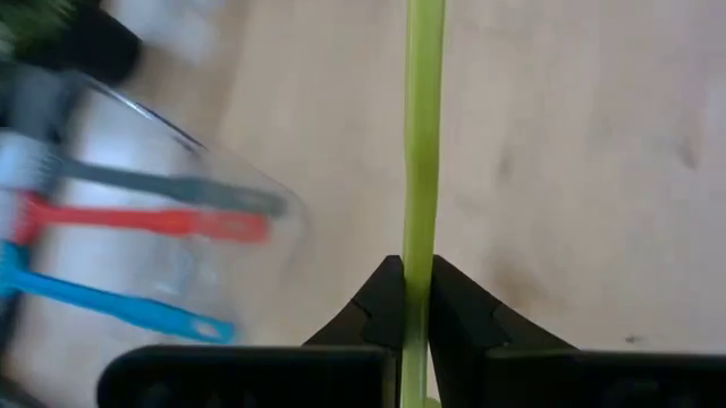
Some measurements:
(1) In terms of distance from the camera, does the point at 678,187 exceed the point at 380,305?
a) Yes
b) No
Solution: a)
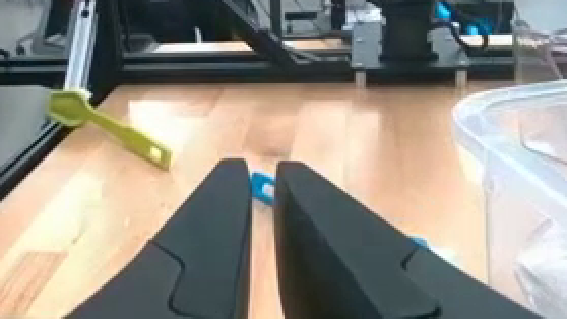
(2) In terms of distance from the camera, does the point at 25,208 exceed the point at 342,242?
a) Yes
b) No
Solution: a)
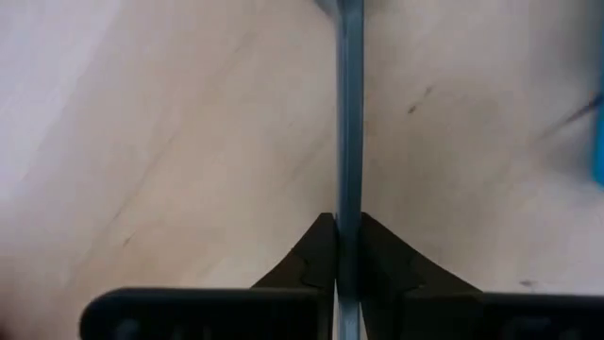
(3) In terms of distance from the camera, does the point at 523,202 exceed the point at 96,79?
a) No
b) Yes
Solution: a)
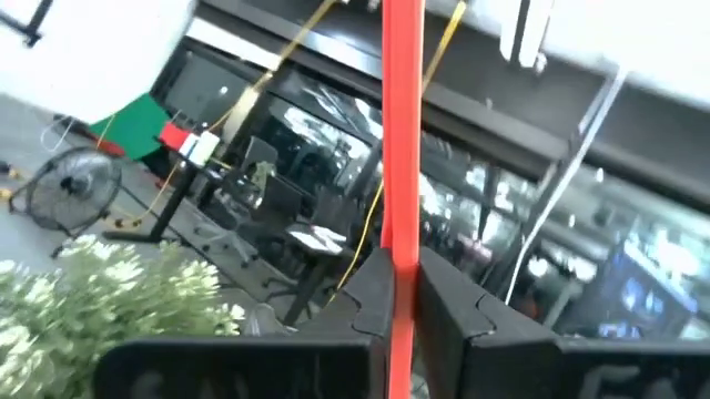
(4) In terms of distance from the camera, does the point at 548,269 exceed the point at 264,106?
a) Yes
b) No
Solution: b)
